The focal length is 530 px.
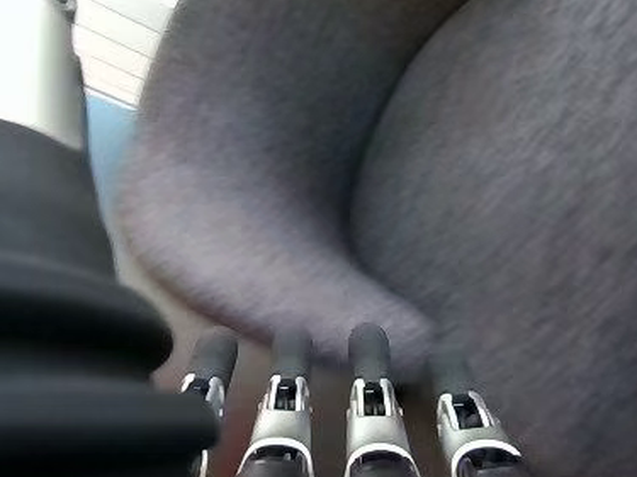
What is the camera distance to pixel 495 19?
0.68 meters

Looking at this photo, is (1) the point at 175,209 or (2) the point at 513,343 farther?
(1) the point at 175,209

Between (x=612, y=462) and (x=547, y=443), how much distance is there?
0.04 metres

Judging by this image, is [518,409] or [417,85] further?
[417,85]

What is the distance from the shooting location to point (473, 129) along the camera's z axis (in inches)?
24.71

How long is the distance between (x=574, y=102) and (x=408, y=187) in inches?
9.84

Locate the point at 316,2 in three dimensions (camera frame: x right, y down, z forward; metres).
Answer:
(-0.004, -0.377, 0.844)

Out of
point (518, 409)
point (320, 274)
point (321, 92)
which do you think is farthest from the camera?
point (321, 92)

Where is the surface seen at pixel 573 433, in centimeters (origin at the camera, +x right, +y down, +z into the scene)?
(18.8, 14.4, 40.6)

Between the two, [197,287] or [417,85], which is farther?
[417,85]

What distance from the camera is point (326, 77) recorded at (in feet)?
2.91

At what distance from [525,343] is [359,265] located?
12.57 inches

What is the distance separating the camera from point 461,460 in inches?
4.88

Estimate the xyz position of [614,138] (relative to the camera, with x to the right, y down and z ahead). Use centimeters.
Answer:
(24.6, -8.4, 45.2)

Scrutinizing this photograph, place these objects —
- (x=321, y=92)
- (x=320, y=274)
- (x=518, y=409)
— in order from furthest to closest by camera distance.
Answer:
(x=321, y=92)
(x=320, y=274)
(x=518, y=409)

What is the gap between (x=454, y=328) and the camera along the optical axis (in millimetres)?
536

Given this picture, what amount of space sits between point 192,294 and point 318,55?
49.0 cm

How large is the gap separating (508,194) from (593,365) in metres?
0.19

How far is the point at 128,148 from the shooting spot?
0.83 m

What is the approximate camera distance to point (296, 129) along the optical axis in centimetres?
88.8

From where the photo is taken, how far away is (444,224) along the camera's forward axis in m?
0.61

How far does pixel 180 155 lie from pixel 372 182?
1.000 feet

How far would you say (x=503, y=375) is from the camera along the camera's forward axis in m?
0.46
